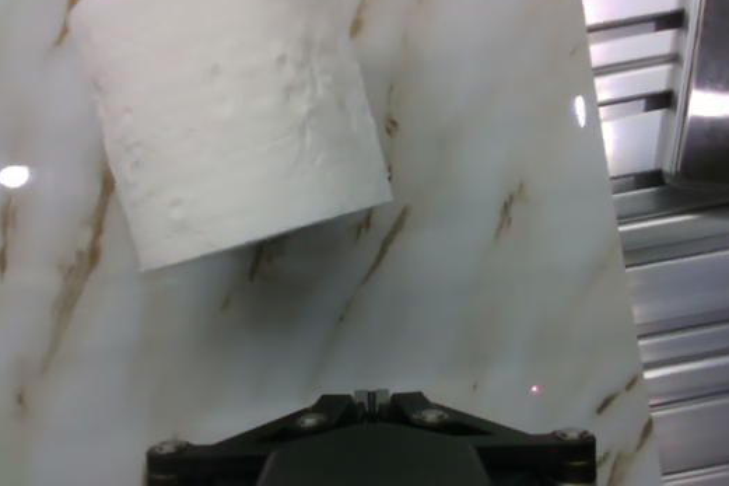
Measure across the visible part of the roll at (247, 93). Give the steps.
True size ≈ 11.1 cm
Endpoints: (104, 133), (356, 63)
Size in pixels = √((356 - 104)² + (133 - 63)²) = 262 px
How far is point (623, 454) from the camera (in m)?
0.344
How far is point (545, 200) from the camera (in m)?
0.336
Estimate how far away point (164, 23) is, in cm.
23.2
